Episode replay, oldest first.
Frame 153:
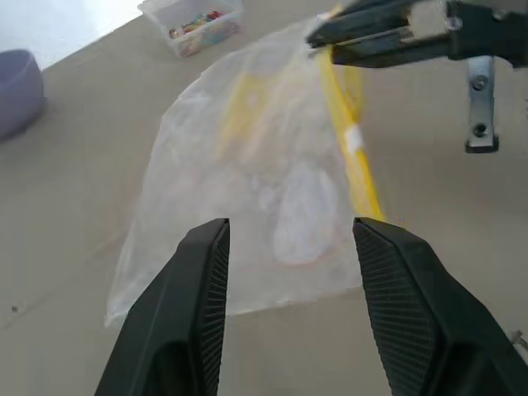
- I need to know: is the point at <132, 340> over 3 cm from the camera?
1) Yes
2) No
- 1) Yes
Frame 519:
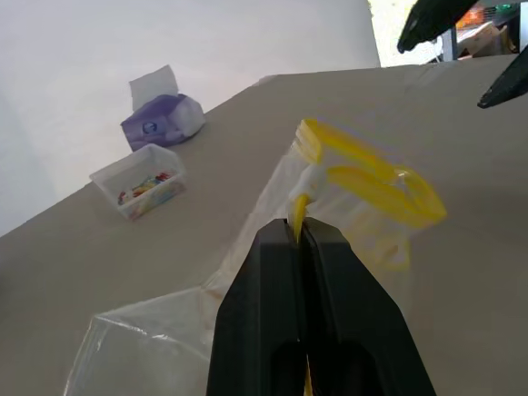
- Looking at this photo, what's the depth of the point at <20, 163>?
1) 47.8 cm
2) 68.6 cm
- 2) 68.6 cm
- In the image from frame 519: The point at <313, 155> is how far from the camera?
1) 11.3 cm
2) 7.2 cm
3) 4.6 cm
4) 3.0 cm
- 1) 11.3 cm
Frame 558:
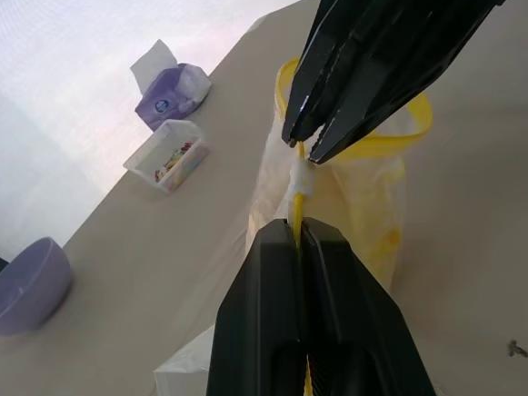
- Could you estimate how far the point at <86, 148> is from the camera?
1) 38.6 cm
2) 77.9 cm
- 2) 77.9 cm
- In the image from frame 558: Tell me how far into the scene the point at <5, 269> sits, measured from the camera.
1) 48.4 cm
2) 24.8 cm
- 1) 48.4 cm
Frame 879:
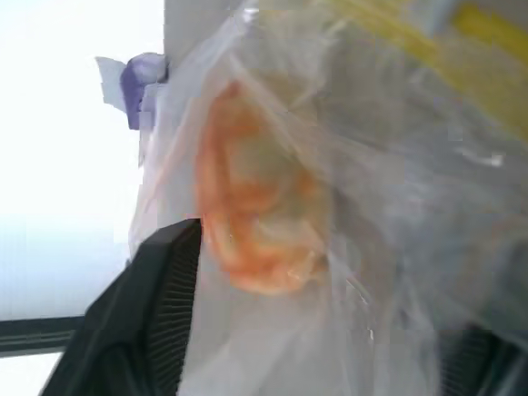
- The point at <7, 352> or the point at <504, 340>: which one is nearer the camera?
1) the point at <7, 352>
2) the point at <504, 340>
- 2) the point at <504, 340>
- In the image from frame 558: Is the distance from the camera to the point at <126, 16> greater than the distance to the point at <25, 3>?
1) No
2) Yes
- 2) Yes
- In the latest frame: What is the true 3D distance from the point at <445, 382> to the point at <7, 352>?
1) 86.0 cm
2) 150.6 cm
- 1) 86.0 cm
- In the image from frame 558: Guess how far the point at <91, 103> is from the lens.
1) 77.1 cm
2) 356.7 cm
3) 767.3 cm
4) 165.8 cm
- 1) 77.1 cm
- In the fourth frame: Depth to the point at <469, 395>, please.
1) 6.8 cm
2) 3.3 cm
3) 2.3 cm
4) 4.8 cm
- 1) 6.8 cm
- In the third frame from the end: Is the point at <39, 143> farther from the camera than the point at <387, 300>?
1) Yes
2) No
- 1) Yes
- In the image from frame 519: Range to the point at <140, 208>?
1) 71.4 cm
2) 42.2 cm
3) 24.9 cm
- 2) 42.2 cm
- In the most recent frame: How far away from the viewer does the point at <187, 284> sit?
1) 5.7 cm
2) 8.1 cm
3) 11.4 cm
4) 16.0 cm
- 2) 8.1 cm
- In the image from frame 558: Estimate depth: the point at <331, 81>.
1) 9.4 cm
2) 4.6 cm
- 1) 9.4 cm
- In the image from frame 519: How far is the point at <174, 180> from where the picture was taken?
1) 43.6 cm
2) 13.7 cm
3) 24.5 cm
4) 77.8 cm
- 1) 43.6 cm
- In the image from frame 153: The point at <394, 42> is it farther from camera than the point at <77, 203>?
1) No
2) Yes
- 1) No
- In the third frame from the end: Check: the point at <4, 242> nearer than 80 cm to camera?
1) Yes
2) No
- 1) Yes
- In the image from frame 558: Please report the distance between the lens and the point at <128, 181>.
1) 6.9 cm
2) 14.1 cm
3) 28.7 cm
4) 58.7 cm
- 4) 58.7 cm
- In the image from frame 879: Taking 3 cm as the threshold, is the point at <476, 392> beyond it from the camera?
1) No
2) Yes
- 2) Yes
